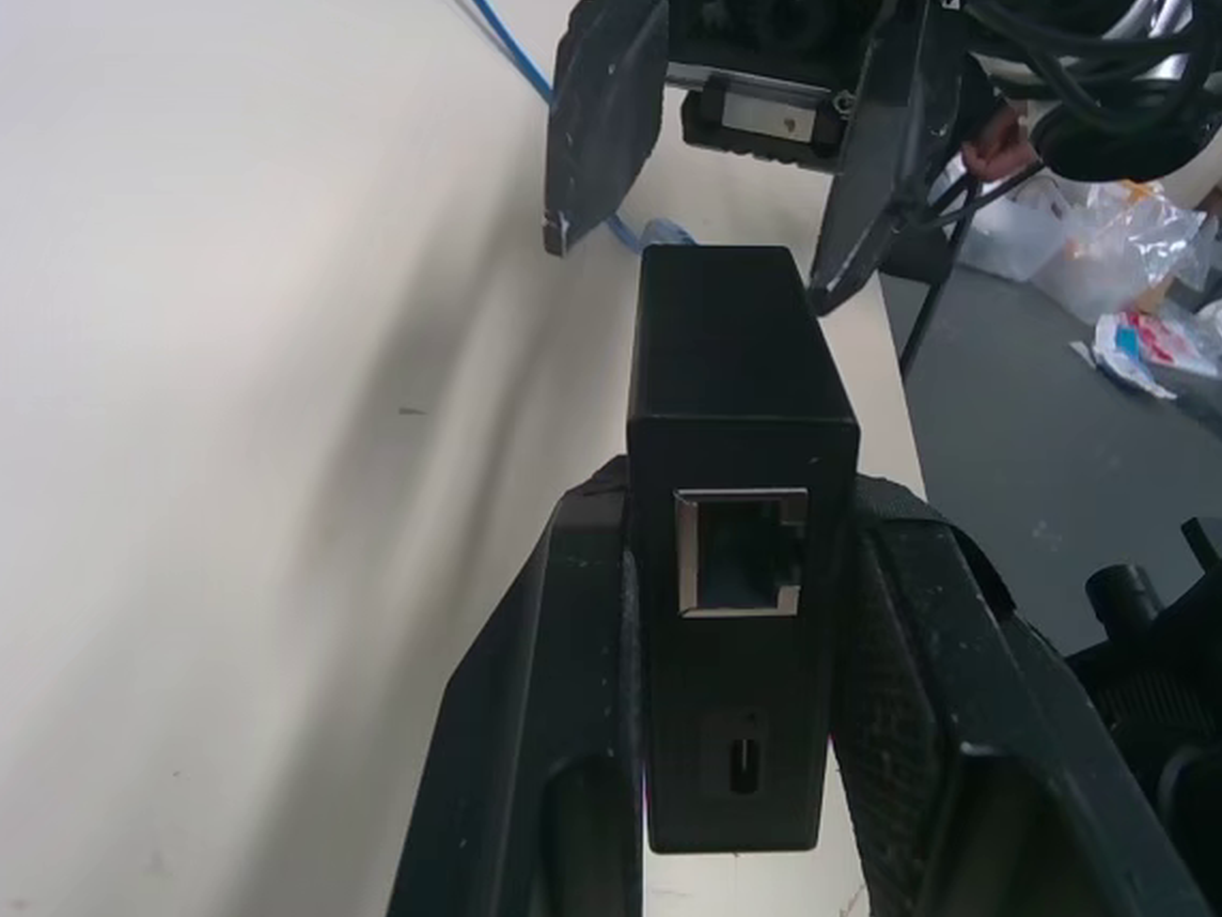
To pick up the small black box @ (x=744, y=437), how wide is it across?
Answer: 0.7 inches
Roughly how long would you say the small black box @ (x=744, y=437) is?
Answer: 2.8 inches
